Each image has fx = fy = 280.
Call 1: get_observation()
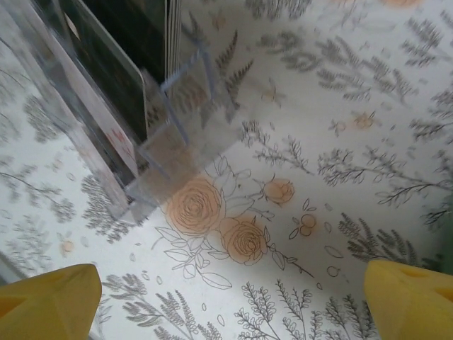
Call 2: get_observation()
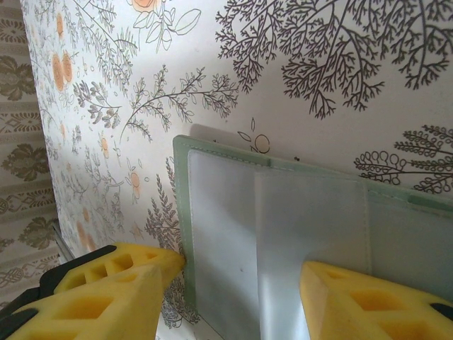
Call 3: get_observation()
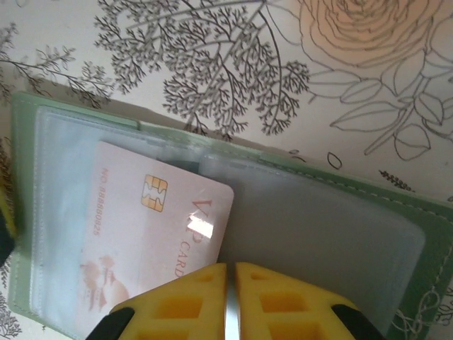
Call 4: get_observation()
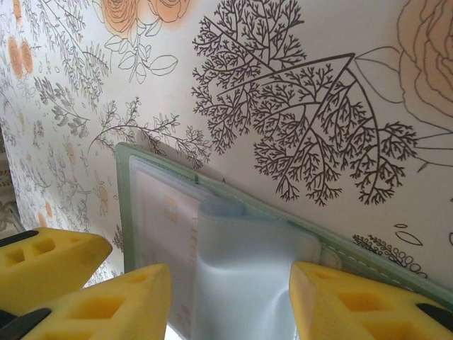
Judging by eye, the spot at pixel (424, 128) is 6.4 centimeters from the camera.
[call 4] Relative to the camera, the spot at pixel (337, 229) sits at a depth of 8.4 centimeters.
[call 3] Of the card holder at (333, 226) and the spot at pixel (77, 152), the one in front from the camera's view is the card holder at (333, 226).
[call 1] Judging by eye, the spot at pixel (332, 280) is 16.2 centimeters from the camera.
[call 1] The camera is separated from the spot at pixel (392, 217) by 16.2 centimeters.
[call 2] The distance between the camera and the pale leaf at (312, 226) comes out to 9.4 centimeters.
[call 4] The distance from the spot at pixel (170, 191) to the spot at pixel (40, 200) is 29.6 centimeters.
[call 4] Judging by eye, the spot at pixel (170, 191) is 12.4 centimeters from the camera.
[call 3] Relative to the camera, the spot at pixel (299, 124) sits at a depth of 8.4 centimeters.
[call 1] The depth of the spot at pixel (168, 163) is 16.4 centimeters.
